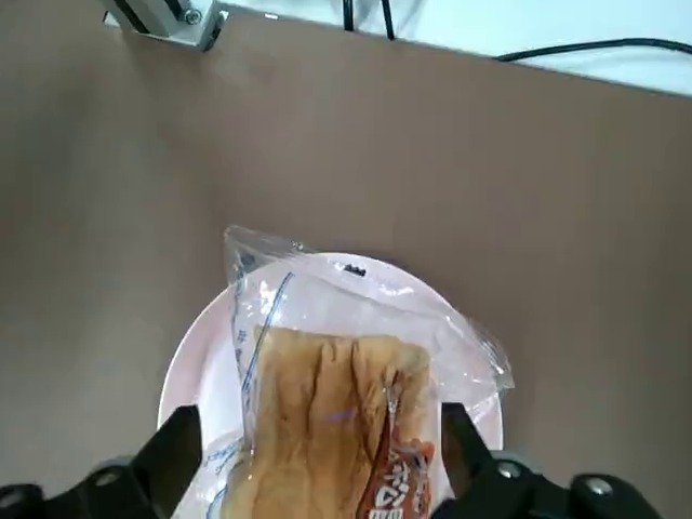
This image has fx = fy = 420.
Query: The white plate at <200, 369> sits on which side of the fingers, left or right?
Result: left
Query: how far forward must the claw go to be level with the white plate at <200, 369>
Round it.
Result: 3 in
